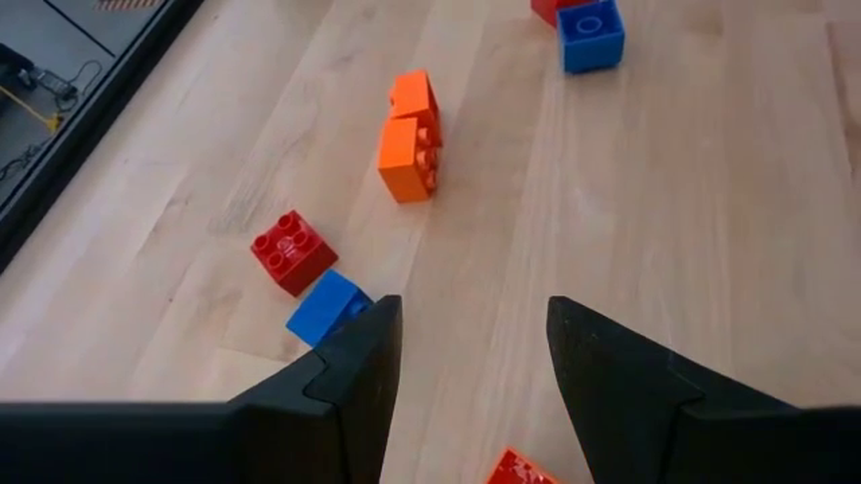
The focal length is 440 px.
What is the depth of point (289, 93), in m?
0.318
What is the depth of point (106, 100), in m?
0.357
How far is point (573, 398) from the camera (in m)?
0.091
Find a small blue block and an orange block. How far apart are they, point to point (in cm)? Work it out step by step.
Small blue block: at (337, 301), depth ≈ 18.7 cm
Orange block: at (408, 149), depth ≈ 21.9 cm
Gap across the image ≈ 7.8 cm
Depth gap = 21.9 - 18.7 = 3.2 cm
Distance = √(gap across the image² + depth gap²) = √(7.8² + 3.2²) = 8.4 cm
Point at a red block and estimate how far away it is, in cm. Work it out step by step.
Position in the image: (293, 254)
Opposite edges: (269, 274), (315, 232)
Apparent size = √((315 - 269)² + (274 - 232)²) = 62 px
Actual size ≈ 3.1 cm
Distance = focal length × actual size / apparent size = 440 × 3.1 / 62 = 22.0 cm
